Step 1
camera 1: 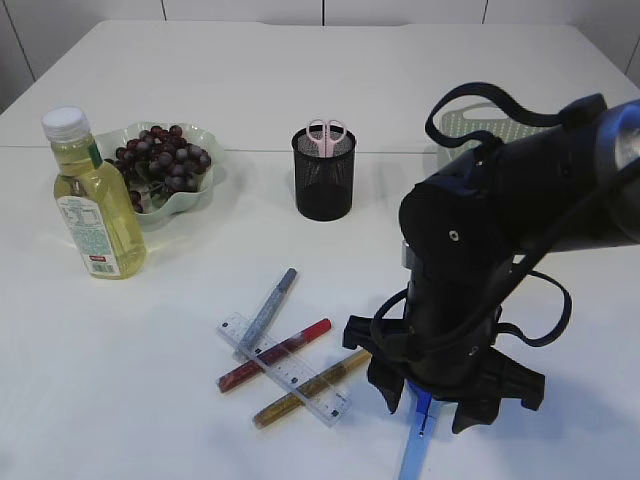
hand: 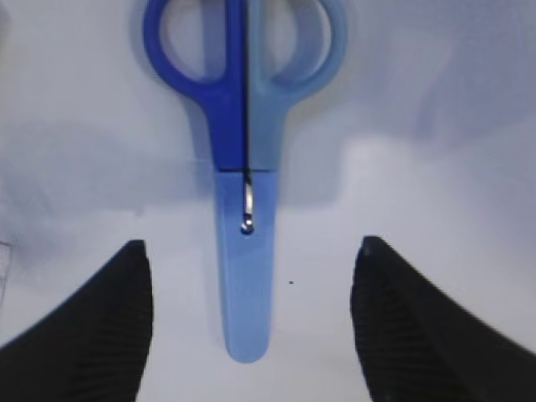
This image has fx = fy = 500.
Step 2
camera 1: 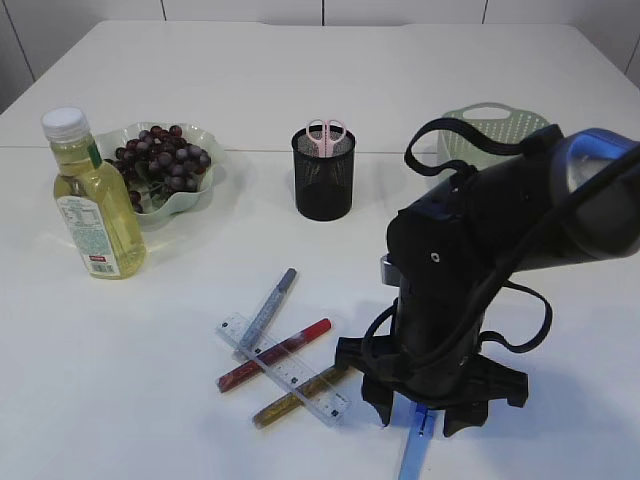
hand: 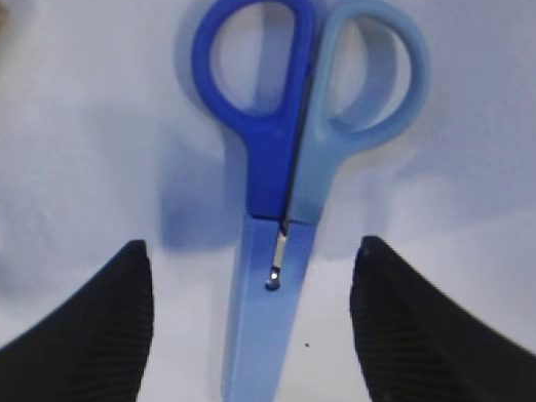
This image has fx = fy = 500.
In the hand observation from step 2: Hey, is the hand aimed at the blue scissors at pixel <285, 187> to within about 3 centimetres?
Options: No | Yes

Yes

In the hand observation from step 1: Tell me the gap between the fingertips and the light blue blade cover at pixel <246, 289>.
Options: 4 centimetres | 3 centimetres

4 centimetres

